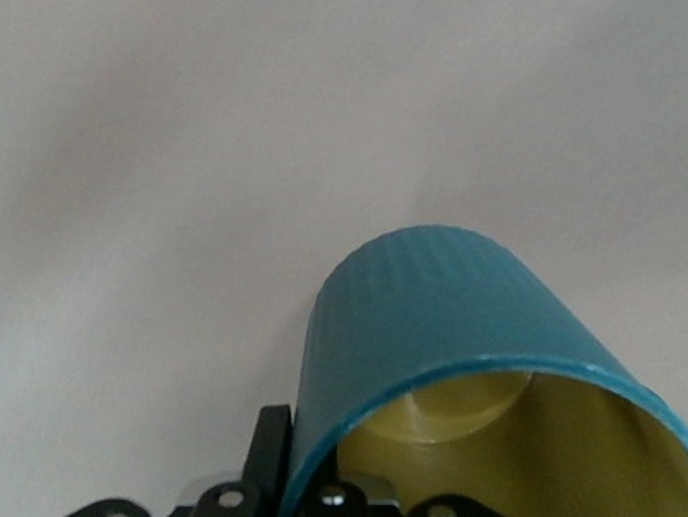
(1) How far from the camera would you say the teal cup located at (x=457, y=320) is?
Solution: 0.136 m
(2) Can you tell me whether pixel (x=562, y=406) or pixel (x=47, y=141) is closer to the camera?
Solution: pixel (x=562, y=406)
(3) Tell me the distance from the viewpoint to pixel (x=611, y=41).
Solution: 0.251 m
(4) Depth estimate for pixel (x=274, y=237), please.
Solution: 0.285 m
